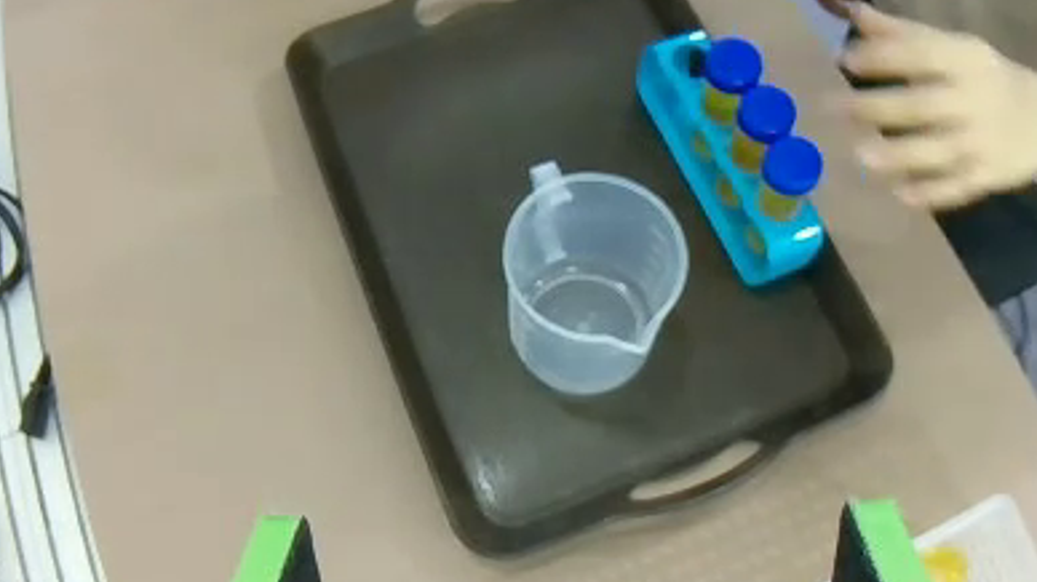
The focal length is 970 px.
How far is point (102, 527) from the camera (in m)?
0.54
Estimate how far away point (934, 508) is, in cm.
56.4
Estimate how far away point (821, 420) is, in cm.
56.3
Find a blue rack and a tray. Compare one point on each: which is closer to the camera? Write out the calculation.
Blue rack: at (765, 249), depth ≈ 57.8 cm
Tray: at (434, 118), depth ≈ 66.4 cm
Compare the depths: 57.8 < 66.4
Answer: blue rack
